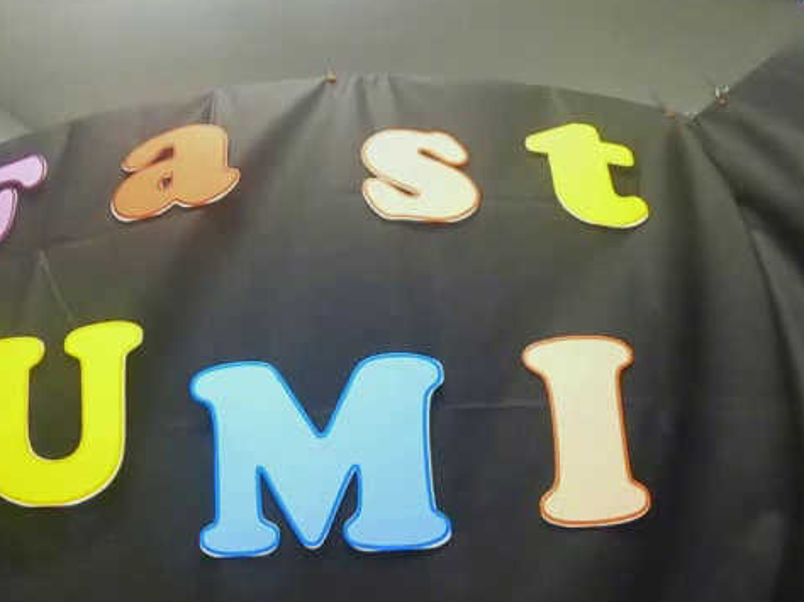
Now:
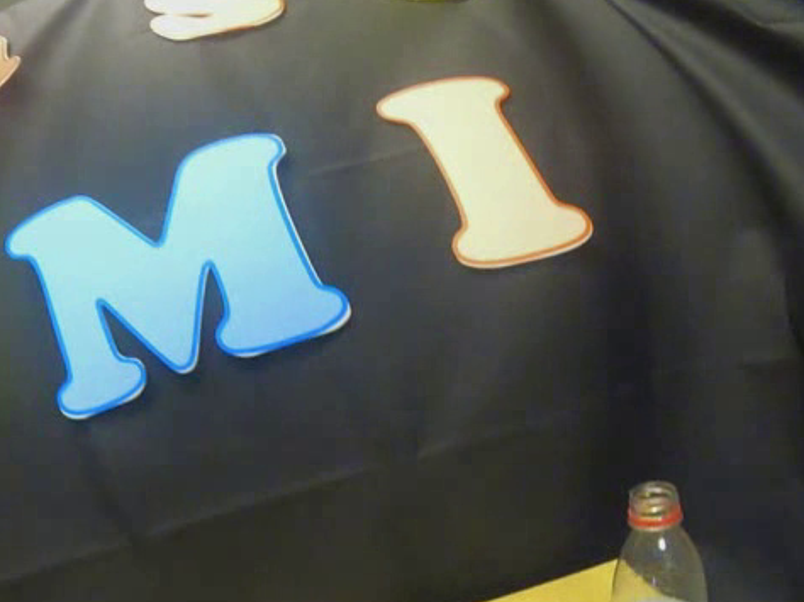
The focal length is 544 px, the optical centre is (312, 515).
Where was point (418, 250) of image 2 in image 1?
[514, 495]
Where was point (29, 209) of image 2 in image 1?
[219, 354]
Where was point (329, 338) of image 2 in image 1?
[428, 552]
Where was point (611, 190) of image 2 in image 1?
[677, 459]
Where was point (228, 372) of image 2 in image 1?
[344, 556]
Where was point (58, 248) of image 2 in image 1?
[237, 406]
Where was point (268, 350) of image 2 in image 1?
[381, 550]
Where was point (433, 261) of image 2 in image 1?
[523, 509]
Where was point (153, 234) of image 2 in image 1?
[319, 425]
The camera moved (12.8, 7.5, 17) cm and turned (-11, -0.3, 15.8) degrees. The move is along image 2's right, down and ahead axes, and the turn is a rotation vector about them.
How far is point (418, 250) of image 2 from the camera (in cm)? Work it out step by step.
Match in image 1: (514, 495)
Lens distortion: too large to triangulate
Depth by eye ≈ 47.8 cm
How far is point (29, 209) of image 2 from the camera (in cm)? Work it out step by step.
Match in image 1: (219, 354)
Lens distortion: too large to triangulate
Depth by eye ≈ 47.3 cm
